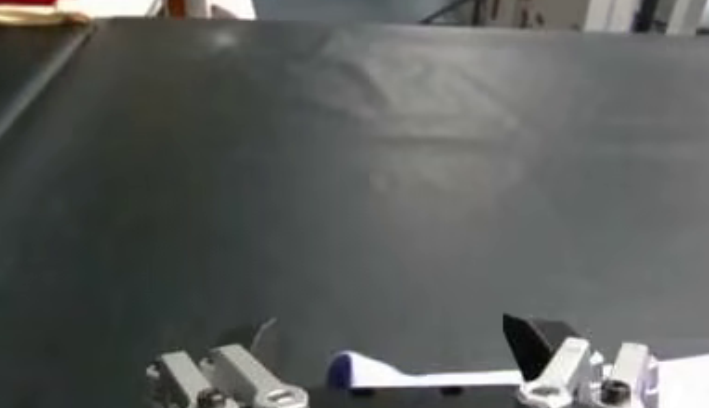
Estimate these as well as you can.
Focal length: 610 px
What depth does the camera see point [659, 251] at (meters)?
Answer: 0.341
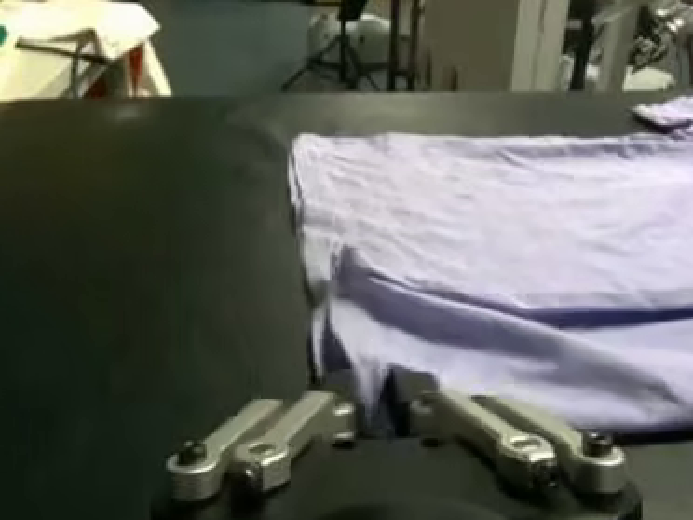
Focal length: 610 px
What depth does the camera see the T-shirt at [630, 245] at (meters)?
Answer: 0.349
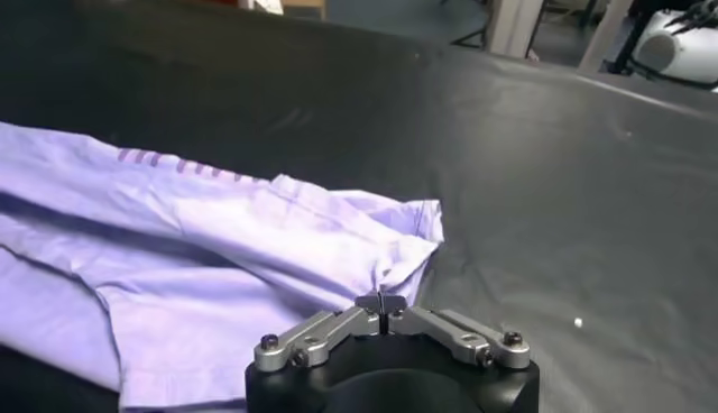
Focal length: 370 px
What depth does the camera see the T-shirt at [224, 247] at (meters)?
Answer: 0.247
